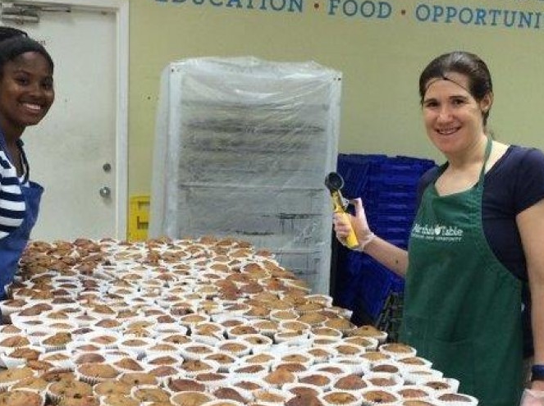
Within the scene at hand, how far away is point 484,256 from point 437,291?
0.55 ft

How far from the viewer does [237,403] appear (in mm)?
1117

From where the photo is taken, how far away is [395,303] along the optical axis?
311cm

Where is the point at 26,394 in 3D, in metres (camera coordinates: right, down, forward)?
(-0.48, 0.38, 1.08)

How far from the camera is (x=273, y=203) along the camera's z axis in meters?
3.26

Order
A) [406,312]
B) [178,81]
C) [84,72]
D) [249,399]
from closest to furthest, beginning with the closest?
[249,399] → [406,312] → [178,81] → [84,72]

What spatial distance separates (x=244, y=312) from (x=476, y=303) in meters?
0.64

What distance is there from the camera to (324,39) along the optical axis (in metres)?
3.88

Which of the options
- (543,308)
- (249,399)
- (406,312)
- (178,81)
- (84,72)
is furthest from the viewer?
(84,72)

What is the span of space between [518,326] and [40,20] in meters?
3.26

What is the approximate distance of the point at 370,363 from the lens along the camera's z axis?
135 cm

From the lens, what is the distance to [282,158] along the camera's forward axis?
3239 millimetres

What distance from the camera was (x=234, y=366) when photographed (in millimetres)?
1294

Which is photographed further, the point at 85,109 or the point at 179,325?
the point at 85,109

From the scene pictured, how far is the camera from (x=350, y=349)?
1.42 meters

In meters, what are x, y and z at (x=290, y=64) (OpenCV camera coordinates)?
(0.11, -0.83, 3.28)

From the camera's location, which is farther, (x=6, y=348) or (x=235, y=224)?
(x=235, y=224)

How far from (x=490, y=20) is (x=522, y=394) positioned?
3298 millimetres

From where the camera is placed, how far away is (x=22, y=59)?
153 centimetres

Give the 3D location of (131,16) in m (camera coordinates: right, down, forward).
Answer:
(-0.92, -1.22, 3.54)

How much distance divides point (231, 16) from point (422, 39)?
1.41m

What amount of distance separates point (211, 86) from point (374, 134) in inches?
58.4

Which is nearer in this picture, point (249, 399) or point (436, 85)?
point (249, 399)
